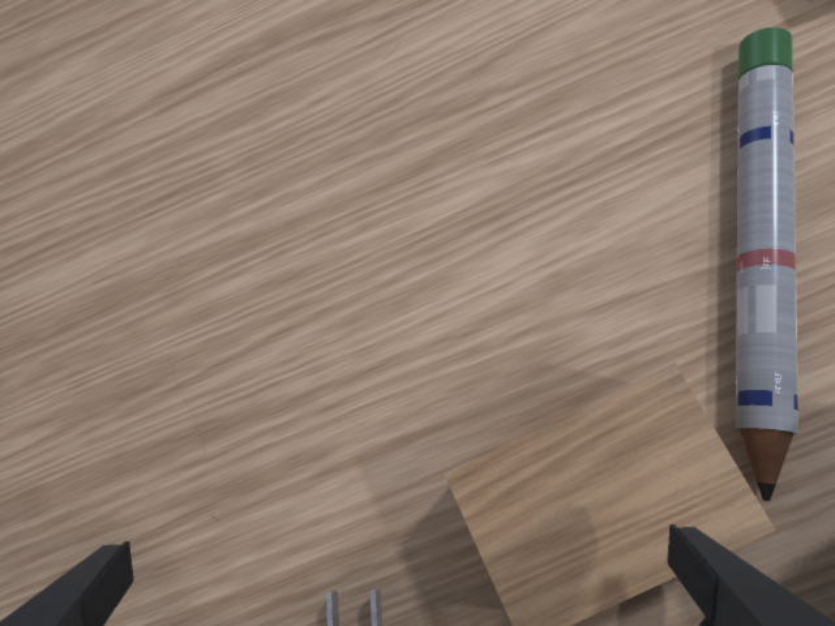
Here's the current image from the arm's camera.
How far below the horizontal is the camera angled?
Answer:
72 deg
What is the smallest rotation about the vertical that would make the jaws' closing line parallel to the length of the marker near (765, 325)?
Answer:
81 deg
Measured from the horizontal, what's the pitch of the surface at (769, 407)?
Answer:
13 deg
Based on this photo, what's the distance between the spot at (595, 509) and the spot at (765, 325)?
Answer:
3 inches
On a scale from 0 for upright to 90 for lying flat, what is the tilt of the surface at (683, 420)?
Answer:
90 deg
